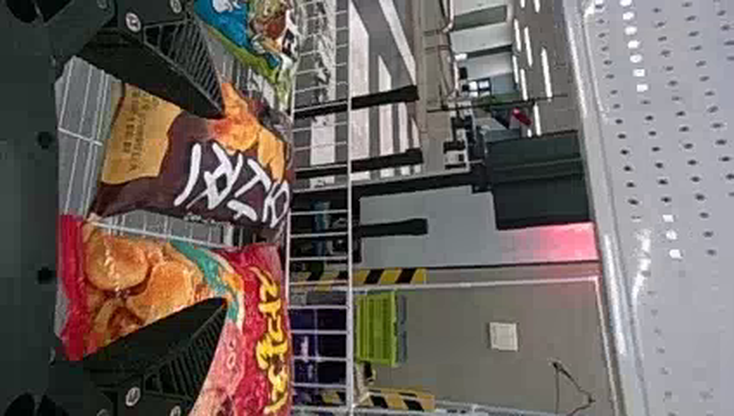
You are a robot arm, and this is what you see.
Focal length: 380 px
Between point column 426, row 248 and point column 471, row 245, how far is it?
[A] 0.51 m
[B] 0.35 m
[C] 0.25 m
[C]
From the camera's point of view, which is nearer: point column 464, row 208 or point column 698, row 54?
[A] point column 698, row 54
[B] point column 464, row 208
[A]
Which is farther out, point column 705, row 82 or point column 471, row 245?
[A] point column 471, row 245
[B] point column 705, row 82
[A]
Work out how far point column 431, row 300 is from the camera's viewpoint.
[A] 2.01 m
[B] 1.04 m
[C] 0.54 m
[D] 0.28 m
[A]
